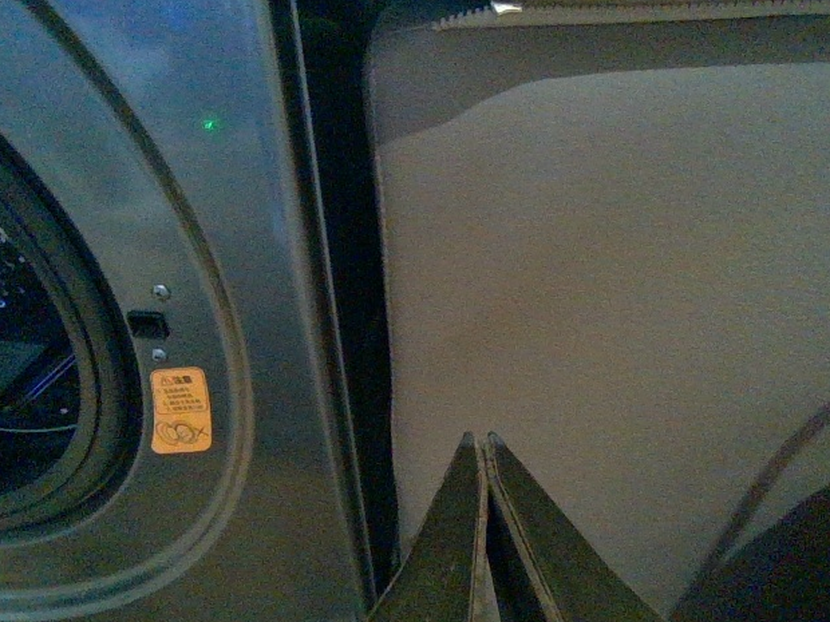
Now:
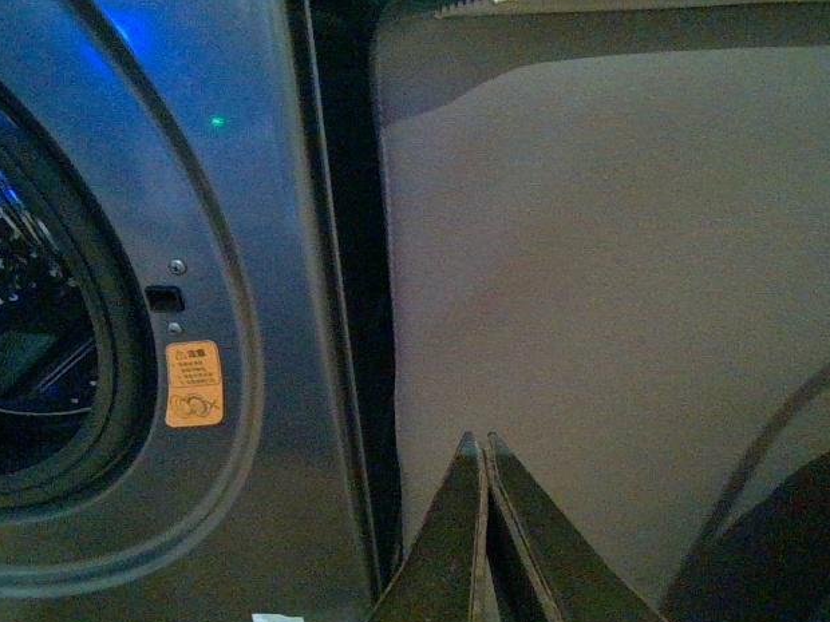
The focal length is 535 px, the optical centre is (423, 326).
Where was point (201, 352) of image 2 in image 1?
[187, 379]
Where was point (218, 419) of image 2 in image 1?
[207, 445]
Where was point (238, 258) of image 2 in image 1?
[226, 283]
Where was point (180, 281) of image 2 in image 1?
[163, 307]
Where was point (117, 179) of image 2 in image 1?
[91, 202]
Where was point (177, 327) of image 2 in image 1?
[161, 353]
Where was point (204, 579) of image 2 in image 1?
[197, 601]
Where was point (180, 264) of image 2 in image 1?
[163, 289]
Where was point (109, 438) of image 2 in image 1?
[93, 463]
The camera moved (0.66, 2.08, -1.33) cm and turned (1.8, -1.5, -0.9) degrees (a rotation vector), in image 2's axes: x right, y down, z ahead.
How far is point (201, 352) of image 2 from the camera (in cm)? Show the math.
Same point in image 1: (187, 379)
Lens distortion: small
Without the rotation = (187, 379) rotated by (-1.8, 1.5, 0.9) degrees = (202, 392)
Disparity in y = 392 - 352 = 40 px
Pixels from centre = 392 - 326 = 66 px
Depth = (focal length * move down - pixels from centre * move ahead) / disparity = (535 * 2.08 - 66 * (-1.33)) / 40 = (1112.8 - (-87.78)) / 40 = 1200.58 / 40 = 30.0 cm
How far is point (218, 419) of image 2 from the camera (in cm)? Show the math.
Same point in image 1: (207, 445)
Lens distortion: small
Without the rotation = (207, 445) rotated by (-1.8, 1.5, 0.9) degrees = (220, 458)
Disparity in y = 458 - 419 = 39 px
Pixels from centre = 458 - 326 = 132 px
Depth = (focal length * move down - pixels from centre * move ahead) / disparity = (535 * 2.08 - 132 * (-1.33)) / 39 = (1112.8 - (-175.56)) / 39 = 1288.36 / 39 = 33.0 cm
